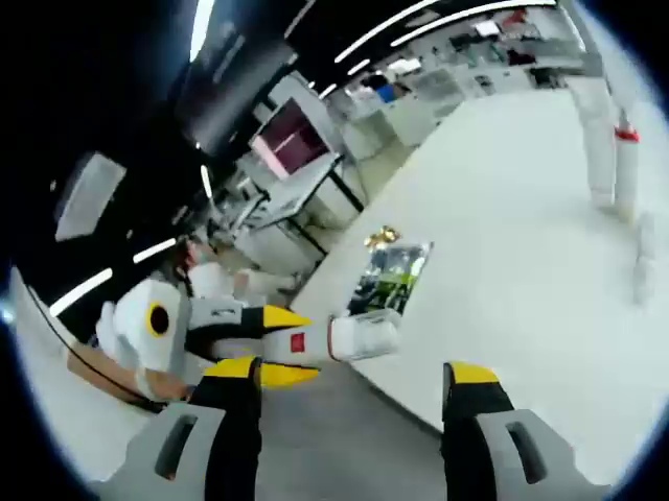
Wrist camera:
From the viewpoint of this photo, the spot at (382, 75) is 131.7 centimeters away.
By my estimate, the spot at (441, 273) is 26.4 centimeters from the camera.
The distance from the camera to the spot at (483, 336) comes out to 17.9 centimeters.
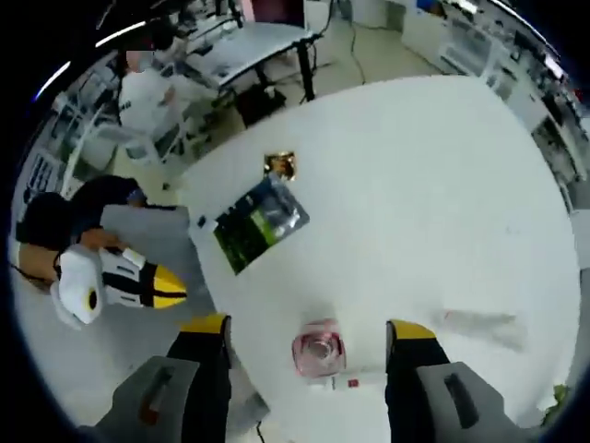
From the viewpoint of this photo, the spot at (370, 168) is 32.2 centimeters away.
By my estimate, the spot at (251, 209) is 33.2 centimeters from the camera.
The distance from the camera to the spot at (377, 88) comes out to 37.0 centimeters.
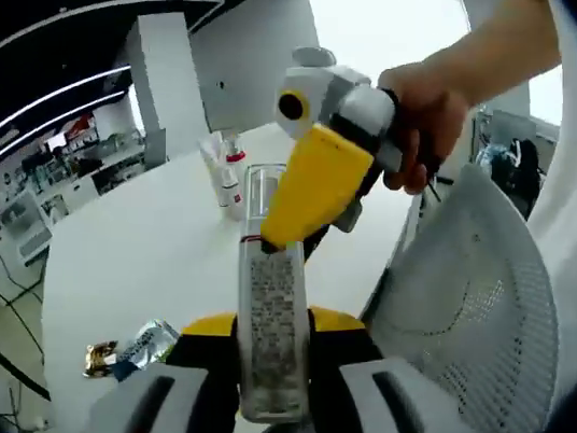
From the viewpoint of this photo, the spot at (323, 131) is 7.5 centimeters away.
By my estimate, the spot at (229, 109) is 333.3 centimeters from the camera.
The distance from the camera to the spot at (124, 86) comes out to 345.3 centimeters.
